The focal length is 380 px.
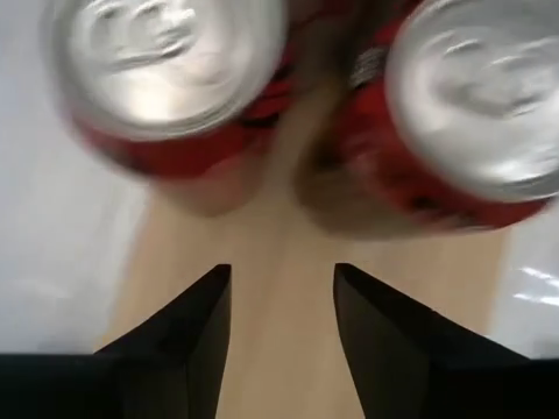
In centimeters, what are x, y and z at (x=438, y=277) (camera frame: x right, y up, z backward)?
(8.5, -3.7, -21.1)

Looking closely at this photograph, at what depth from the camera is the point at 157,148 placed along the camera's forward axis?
0.083 m

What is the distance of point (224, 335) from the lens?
88 millimetres

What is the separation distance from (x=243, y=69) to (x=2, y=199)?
0.231 metres

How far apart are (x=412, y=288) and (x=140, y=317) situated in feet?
0.478

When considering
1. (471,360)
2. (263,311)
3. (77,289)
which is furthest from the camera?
(77,289)

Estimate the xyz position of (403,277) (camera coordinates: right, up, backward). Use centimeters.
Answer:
(6.6, -3.7, -20.9)

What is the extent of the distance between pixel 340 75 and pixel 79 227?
7.44 inches

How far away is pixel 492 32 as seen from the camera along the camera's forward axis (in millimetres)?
93

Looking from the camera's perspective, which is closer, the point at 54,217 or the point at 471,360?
the point at 471,360

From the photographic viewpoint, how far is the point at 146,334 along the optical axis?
2.46 inches

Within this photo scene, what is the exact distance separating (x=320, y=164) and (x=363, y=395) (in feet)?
0.463

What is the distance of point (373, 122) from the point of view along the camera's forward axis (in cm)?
9.4

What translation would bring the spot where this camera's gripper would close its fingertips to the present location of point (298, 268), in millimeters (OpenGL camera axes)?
(10, -11, -93)

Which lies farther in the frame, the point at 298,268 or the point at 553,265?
the point at 553,265

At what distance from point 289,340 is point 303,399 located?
3.1cm

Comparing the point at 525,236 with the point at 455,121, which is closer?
the point at 455,121

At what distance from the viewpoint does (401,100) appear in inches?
3.50

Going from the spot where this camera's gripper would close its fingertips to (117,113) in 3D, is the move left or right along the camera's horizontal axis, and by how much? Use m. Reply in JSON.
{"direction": "left", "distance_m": 0.036}

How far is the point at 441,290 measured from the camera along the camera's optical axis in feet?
0.691

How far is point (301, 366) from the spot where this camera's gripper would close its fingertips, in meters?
0.106

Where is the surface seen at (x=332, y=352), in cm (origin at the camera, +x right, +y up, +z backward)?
(2.7, -7.5, -19.9)

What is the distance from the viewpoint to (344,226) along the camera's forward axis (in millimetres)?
208

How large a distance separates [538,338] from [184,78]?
287mm

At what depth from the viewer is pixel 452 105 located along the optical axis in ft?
0.294

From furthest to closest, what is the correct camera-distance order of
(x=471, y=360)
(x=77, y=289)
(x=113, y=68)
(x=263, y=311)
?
1. (x=77, y=289)
2. (x=263, y=311)
3. (x=113, y=68)
4. (x=471, y=360)

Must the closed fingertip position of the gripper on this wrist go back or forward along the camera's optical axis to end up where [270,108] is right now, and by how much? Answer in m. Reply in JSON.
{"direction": "back", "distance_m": 0.019}
